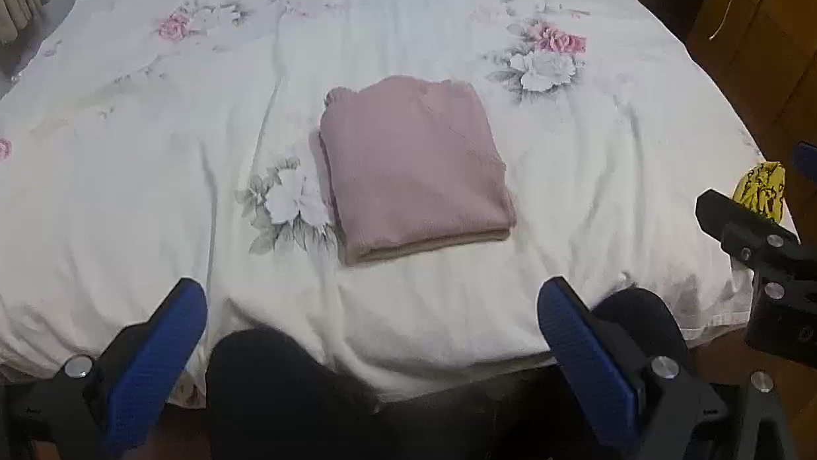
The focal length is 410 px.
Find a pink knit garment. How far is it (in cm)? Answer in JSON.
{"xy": [415, 165], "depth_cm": 49.5}
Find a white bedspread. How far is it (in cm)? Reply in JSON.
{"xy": [147, 153], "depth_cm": 54.2}
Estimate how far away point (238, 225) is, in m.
0.476
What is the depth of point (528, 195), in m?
0.519
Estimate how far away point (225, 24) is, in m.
0.797
